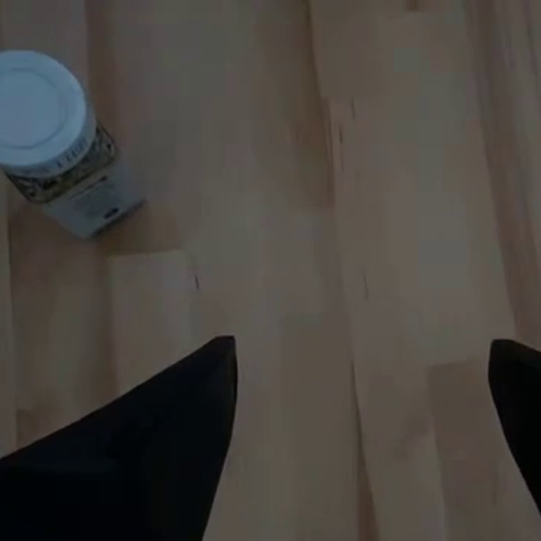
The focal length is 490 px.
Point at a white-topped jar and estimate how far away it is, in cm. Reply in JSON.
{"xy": [26, 122], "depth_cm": 17.3}
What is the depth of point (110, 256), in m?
0.274
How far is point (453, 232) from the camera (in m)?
0.322
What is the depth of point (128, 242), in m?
0.277
